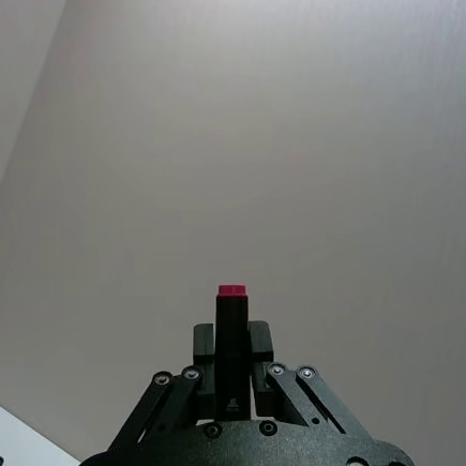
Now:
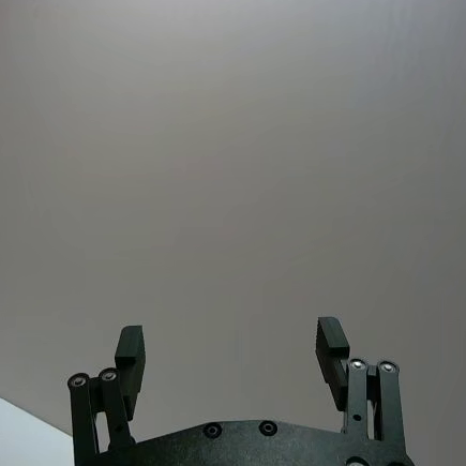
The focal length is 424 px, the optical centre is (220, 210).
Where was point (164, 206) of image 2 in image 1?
[224, 243]
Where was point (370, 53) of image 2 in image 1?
[449, 91]
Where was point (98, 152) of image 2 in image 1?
[157, 186]
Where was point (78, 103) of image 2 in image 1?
[140, 138]
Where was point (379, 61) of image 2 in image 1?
[460, 100]
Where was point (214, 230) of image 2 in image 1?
[277, 271]
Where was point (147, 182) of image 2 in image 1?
[206, 218]
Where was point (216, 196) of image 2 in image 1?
[280, 235]
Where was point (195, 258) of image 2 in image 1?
[255, 299]
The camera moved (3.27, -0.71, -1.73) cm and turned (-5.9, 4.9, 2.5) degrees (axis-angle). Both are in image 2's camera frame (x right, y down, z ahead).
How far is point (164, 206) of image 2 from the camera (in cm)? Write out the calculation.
Same point in image 1: (224, 243)
Lens distortion: small
Without the rotation = (224, 243) rotated by (5.9, -4.9, -2.5) degrees = (188, 200)
Parallax in x = 188 − 164 = 24 px
Pixels from centre = 188 − 220 = -32 px
Depth = (focal length × move right − pixels from centre × move ahead) / parallax = (424 × 3.27 − (-32) × (-1.73)) / 24 = (1386.48 − 55.36) / 24 = 1331.12 / 24 = 55.5 cm
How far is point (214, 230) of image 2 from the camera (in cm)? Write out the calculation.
Same point in image 1: (277, 271)
Lens distortion: small
Without the rotation = (277, 271) rotated by (5.9, -4.9, -2.5) degrees = (242, 225)
Parallax in x = 242 − 214 = 28 px
Pixels from centre = 242 − 220 = 22 px
Depth = (focal length × move right − pixels from centre × move ahead) / parallax = (424 × 3.27 − 22 × (-1.73)) / 28 = (1386.48 − (-38.06)) / 28 = 1424.54 / 28 = 50.9 cm
